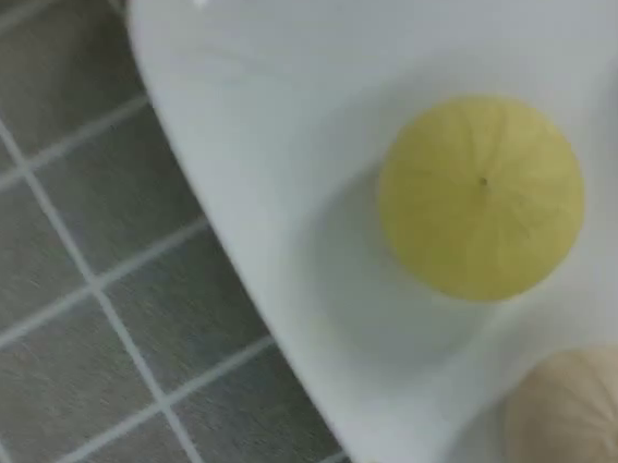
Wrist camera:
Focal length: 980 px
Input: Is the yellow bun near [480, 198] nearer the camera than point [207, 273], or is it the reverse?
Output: the yellow bun near [480, 198]
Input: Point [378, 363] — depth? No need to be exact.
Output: 0.29 metres
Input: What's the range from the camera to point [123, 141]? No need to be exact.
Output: 0.30 metres
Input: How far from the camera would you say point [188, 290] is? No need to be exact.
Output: 0.30 metres
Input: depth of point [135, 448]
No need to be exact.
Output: 0.29 metres
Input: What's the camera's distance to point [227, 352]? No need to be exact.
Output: 0.30 metres
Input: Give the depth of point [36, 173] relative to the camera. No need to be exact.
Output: 0.30 metres
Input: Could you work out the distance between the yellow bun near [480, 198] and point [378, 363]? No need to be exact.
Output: 0.06 metres
